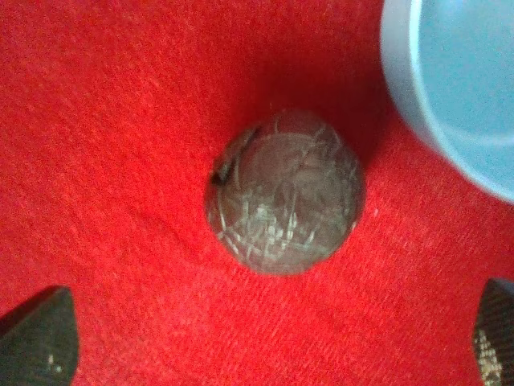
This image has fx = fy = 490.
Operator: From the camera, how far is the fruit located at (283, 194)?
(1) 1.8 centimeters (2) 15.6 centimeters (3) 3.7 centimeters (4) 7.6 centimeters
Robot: 2
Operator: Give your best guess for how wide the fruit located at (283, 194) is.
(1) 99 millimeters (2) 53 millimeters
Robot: 2
